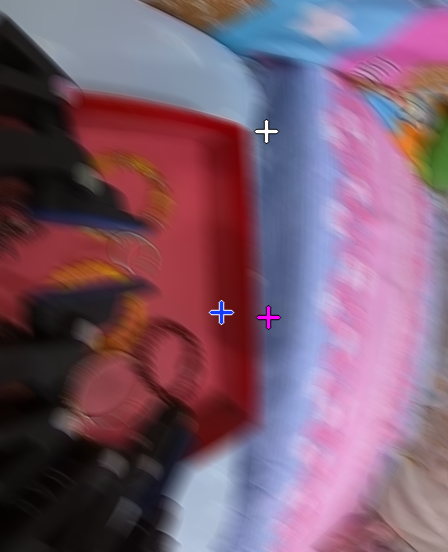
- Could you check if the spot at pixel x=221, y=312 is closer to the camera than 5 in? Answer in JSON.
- {"result": false}
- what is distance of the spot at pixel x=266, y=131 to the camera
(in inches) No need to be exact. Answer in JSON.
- {"result_in": 12}
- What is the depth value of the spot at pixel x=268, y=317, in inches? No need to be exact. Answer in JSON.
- {"result_in": 12}
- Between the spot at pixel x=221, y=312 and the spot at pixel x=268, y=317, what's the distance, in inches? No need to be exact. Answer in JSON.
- {"result_in": 4}
